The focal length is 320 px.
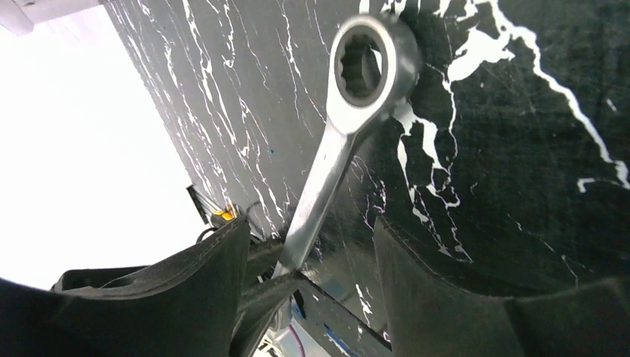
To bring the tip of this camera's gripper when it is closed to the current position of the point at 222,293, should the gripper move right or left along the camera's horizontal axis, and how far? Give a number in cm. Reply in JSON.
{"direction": "left", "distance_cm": 2.2}

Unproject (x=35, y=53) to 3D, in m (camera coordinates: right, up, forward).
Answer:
(-0.436, 0.199, 0.496)

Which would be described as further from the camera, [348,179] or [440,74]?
[348,179]

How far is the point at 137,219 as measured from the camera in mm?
639

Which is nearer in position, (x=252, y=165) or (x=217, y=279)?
(x=217, y=279)

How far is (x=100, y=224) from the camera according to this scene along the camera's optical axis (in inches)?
23.78

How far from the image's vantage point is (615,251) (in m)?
0.082

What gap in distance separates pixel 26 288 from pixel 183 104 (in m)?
0.386

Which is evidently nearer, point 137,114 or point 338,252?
point 338,252

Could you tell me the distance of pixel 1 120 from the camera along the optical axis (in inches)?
19.38

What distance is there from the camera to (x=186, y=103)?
0.377 m

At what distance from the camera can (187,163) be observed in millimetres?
579

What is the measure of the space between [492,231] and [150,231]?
0.686m

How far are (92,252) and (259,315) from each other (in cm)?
56.7

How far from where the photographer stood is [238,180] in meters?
0.352

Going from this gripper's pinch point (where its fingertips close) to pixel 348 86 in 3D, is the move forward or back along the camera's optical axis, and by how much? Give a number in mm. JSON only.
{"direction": "back", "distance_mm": 37}

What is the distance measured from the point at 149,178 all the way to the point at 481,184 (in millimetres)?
652

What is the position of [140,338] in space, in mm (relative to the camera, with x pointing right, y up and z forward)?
(-31, -28, 57)

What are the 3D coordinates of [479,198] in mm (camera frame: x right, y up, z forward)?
(55, -6, 108)

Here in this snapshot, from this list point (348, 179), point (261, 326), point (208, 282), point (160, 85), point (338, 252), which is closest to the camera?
point (208, 282)

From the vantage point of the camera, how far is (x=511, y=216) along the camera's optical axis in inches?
3.99

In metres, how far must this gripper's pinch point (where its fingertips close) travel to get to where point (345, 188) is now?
0.038

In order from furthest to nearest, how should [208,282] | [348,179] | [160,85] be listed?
[160,85]
[348,179]
[208,282]

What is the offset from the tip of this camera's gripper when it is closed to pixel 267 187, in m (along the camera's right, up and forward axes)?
(-0.033, 0.013, 0.130)

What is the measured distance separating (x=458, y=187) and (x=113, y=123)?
2.065ft

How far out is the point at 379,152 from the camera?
13.9 centimetres

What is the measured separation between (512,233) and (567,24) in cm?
6.3
